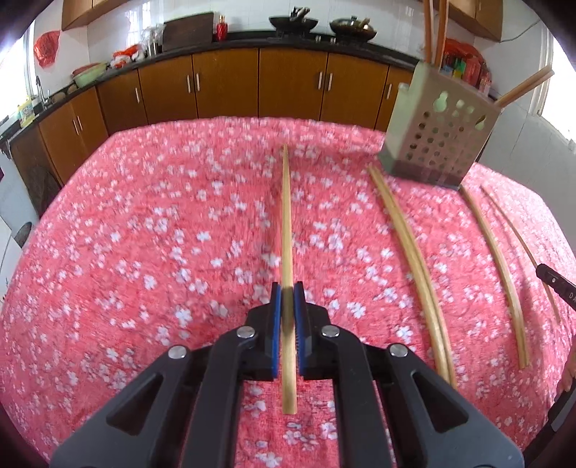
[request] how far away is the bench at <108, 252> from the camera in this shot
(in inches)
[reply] 5.7 in
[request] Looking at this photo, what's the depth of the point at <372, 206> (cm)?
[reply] 19.9 cm
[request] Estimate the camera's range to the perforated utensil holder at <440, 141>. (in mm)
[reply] 191 mm
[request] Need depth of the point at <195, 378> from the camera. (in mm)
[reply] 61 mm
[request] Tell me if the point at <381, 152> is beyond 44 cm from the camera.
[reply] no
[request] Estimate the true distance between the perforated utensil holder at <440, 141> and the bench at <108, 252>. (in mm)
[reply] 352 mm
